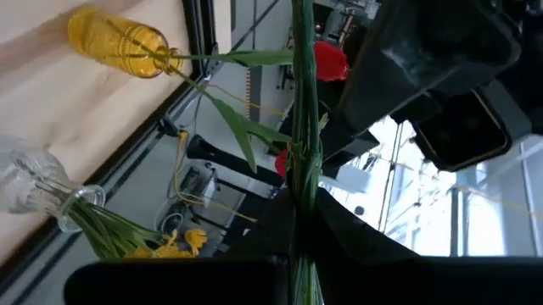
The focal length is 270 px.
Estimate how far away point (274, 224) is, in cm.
7.1
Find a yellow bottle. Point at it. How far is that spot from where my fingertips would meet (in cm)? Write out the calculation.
Where the fingertips would meet: at (302, 200), depth ≈ 10.9 cm
Yellow bottle: at (115, 41), depth ≈ 32.6 cm
Ahead = object depth - fingertip depth = 32.6 - 10.9 = 21.7 cm
Right of the fingertips ≈ -20.4 cm
Down from the fingertips ≈ -15.5 cm
Total distance = √(ahead² + right² + down²) = √(21.7² + (-20.4)² + (-15.5)²) = 33.6 cm
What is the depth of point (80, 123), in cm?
38.5
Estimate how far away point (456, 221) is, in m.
3.063
